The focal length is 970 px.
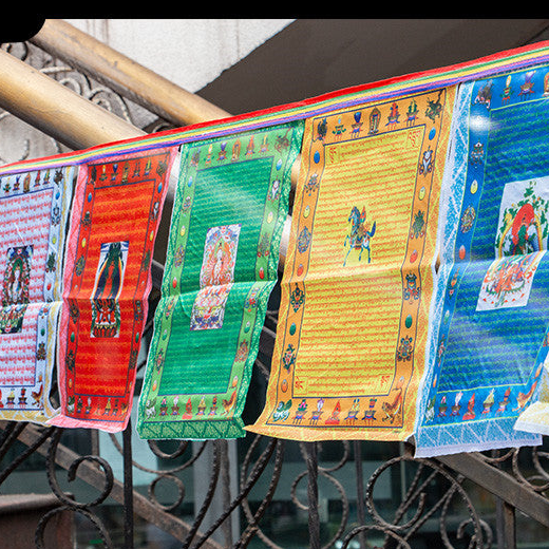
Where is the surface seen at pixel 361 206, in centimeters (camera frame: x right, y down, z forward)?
(21, -16, 230)

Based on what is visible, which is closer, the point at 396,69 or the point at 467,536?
the point at 396,69

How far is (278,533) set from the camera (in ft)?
19.9

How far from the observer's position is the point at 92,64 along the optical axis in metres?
4.28

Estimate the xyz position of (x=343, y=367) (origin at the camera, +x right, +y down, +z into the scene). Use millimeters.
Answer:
(162, 219, 2258)

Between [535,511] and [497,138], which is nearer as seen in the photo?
[497,138]

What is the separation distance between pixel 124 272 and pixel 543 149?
1.20 meters

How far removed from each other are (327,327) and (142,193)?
0.71 m

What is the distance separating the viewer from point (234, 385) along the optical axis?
7.83 feet

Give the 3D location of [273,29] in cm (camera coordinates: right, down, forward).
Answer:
(0, -111, 442)

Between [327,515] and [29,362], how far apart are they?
3.78 meters

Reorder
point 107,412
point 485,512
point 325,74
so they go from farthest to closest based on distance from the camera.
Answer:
point 485,512 > point 325,74 > point 107,412

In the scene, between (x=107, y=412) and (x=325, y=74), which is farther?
(x=325, y=74)

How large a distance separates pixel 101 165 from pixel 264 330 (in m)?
0.72

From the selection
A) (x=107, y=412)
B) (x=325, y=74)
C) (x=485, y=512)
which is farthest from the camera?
(x=485, y=512)

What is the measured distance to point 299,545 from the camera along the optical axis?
610 centimetres

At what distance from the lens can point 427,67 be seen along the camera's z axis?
5.30 metres

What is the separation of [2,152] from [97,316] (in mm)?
1831

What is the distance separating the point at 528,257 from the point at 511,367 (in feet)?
0.78

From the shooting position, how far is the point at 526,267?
6.66 feet

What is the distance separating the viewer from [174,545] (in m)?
6.30

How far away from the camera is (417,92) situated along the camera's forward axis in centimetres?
225

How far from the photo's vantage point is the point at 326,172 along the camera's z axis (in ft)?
7.78
